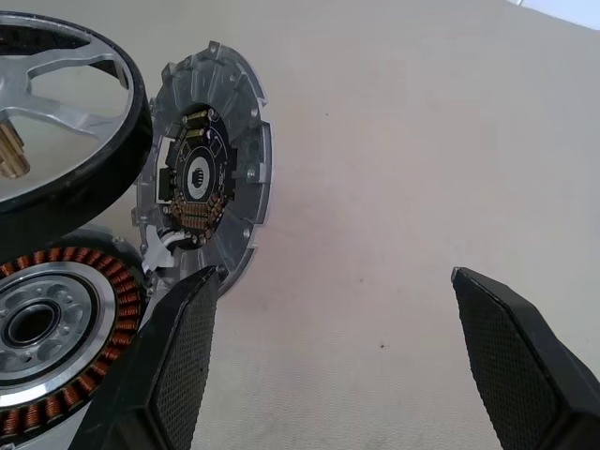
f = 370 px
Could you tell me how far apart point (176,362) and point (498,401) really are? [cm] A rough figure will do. About 6 centimetres.
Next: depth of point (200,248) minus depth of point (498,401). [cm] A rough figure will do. About 4 centimetres.
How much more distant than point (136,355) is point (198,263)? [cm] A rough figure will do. About 5 centimetres.
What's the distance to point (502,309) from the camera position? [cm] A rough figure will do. About 7 centimetres.
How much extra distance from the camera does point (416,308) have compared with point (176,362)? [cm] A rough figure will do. About 7 centimetres.
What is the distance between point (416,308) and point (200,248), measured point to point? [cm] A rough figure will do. About 8 centimetres.
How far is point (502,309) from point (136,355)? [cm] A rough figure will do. About 7 centimetres.
